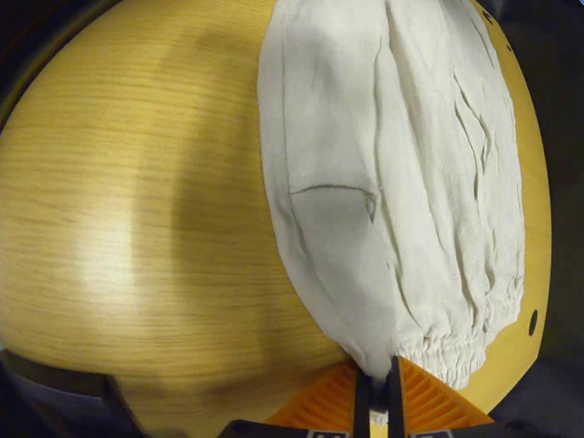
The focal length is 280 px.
Prompt: The spot at x=240, y=169 and the spot at x=297, y=309: distance? Answer in centimeters.
Response: About 7.7 cm.

Prompt: From where this photo was taken, how far away is the spot at x=307, y=310? Answer in centimeters.
Response: About 12.6 cm.

Prompt: camera to the spot at x=275, y=171 distance pls
Answer in centimeters.
Response: About 11.9 cm.

